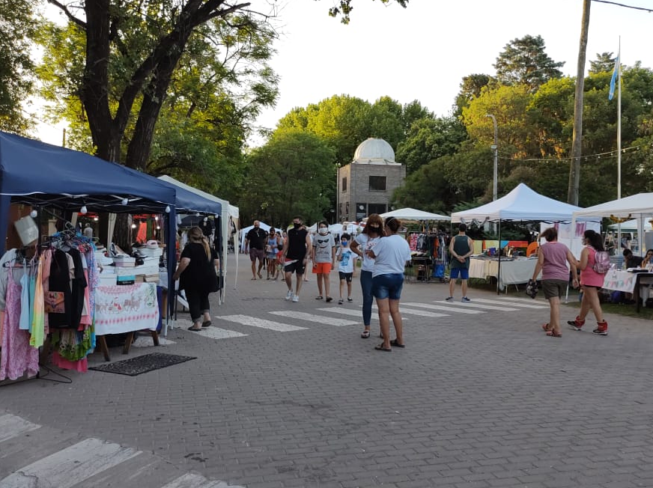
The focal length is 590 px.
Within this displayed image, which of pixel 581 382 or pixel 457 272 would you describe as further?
pixel 457 272

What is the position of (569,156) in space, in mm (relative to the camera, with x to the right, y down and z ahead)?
(15424, -5536, 36920)

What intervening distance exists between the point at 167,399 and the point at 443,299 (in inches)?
412

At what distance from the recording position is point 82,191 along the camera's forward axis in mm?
7512

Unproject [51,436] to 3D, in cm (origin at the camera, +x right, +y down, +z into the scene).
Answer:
(-220, 155, 490)

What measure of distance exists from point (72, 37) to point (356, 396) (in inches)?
756

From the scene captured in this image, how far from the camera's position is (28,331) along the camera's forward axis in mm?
6520

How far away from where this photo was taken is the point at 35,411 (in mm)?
5615

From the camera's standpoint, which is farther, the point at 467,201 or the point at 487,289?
the point at 467,201

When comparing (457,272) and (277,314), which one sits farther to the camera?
(457,272)

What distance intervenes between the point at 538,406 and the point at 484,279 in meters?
14.4

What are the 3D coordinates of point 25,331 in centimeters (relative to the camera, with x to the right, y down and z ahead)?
(-321, 94, 656)

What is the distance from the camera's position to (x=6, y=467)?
443 centimetres

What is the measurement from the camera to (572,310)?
13670 millimetres

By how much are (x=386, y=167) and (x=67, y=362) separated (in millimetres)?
51512

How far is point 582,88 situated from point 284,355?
64.5 ft

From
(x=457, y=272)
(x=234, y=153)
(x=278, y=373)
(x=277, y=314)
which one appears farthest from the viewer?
(x=234, y=153)

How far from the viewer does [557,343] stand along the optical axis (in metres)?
9.23

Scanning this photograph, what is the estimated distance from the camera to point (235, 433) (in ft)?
16.2

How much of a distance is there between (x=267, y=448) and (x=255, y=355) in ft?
11.5

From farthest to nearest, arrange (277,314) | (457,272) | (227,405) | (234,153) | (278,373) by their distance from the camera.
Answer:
(234,153) → (457,272) → (277,314) → (278,373) → (227,405)

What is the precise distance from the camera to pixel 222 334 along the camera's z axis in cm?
966

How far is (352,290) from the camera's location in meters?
17.9
